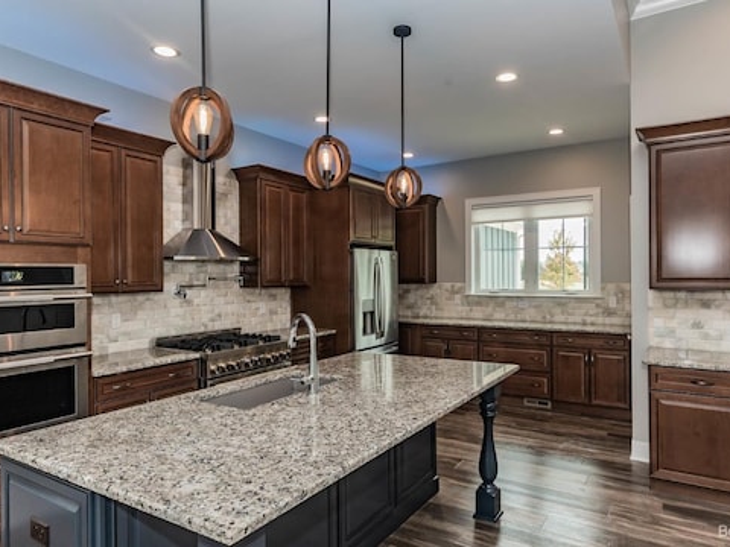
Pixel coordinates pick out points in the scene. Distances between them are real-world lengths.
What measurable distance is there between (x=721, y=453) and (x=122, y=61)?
4679 mm

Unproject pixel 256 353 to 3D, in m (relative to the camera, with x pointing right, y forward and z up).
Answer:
(-0.90, 4.30, -0.66)

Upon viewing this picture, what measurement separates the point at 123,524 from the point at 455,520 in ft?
6.49

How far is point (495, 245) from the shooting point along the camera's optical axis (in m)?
6.32

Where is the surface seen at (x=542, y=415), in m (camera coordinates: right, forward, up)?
(1.79, 5.10, -1.44)

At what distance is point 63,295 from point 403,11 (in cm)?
255

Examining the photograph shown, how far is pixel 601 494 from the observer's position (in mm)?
3224

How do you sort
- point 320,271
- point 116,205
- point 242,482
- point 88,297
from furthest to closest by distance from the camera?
point 320,271 → point 116,205 → point 88,297 → point 242,482

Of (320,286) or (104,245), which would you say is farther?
(320,286)

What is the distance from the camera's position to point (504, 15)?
2.88 metres

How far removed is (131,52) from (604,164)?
184 inches

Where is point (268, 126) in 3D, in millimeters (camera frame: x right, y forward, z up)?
(-943, 5076, 1443)

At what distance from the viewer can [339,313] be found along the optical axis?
204 inches

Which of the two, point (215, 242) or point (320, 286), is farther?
point (320, 286)

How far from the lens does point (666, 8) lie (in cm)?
349

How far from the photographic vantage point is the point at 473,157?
20.7 ft

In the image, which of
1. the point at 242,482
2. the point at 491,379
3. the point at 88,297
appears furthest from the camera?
the point at 88,297

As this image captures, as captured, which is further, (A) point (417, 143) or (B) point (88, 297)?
(A) point (417, 143)

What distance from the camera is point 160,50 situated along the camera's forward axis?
3.38m

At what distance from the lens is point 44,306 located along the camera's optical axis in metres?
3.00

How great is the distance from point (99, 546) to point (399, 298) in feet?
18.0

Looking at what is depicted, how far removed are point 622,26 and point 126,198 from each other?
11.9 ft

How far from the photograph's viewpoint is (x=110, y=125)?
384 centimetres
